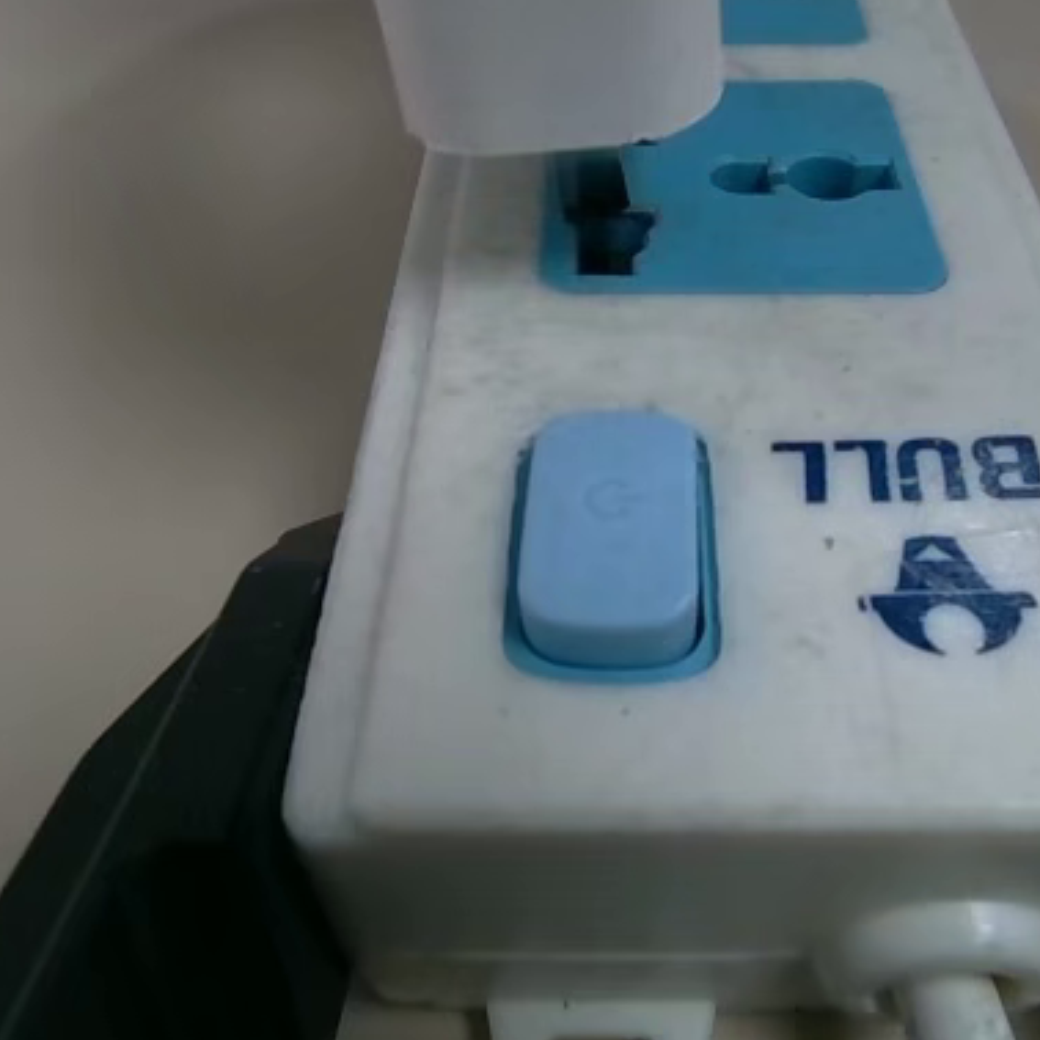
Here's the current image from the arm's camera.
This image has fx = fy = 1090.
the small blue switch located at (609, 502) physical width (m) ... 0.011
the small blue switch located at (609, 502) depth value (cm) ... 6.8
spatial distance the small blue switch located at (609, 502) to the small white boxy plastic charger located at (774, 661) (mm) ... 14
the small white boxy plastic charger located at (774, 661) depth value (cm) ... 6.4
